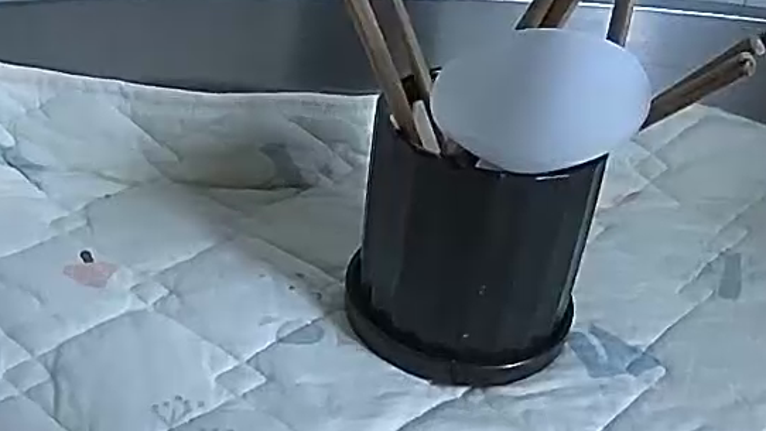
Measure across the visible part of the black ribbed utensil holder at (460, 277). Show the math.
True size ≈ 9.9 cm
Edge pixels: (361, 239), (573, 281)
Size in pixels = √((573 - 361)² + (281 - 239)²) = 216 px
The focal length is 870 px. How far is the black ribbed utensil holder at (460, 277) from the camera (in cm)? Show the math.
Distance = focal length × true size / size in pixels = 870 × 9.9 / 216 = 39.9 cm
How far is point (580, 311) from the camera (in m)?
0.442
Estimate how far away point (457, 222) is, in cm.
35.6
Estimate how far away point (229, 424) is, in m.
0.367
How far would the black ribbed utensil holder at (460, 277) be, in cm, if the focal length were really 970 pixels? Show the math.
Distance = focal length × true size / size in pixels = 970 × 9.9 / 216 = 44.5 cm
